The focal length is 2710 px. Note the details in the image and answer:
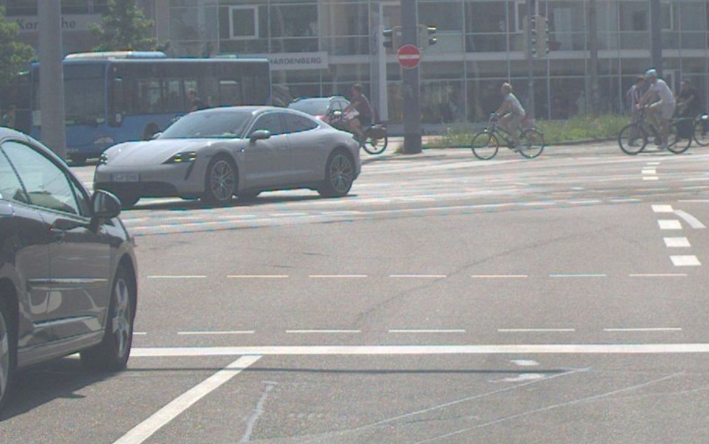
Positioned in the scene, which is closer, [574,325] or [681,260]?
[574,325]

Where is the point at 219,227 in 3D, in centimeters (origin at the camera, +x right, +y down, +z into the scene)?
(-156, 7, 3125)

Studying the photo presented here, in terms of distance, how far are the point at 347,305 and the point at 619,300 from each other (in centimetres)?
215

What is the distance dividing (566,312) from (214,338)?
127 inches

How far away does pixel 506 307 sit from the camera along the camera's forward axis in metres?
19.9

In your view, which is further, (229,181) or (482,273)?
(229,181)

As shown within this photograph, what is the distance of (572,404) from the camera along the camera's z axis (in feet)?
44.4

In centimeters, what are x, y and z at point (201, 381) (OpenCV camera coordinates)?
(-83, 86, 1466)

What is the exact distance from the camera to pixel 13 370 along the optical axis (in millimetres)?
12638

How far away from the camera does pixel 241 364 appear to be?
51.2 feet

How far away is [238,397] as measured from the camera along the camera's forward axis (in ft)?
45.6

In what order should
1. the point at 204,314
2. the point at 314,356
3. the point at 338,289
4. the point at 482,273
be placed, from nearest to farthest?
1. the point at 314,356
2. the point at 204,314
3. the point at 338,289
4. the point at 482,273

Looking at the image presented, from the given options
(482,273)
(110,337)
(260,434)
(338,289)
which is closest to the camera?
(260,434)

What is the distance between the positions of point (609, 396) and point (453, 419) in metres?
1.53

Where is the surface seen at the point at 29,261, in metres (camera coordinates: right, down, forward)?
(-1.48, 0.18, 12.38)

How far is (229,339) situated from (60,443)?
17.5ft

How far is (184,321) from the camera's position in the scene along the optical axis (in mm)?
18662

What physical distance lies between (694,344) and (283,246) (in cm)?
1164

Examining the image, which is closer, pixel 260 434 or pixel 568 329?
pixel 260 434

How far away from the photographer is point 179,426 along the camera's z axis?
12.6 metres

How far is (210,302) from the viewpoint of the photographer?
20.4 metres

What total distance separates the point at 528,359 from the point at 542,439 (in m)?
3.79

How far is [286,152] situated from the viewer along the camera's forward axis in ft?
129
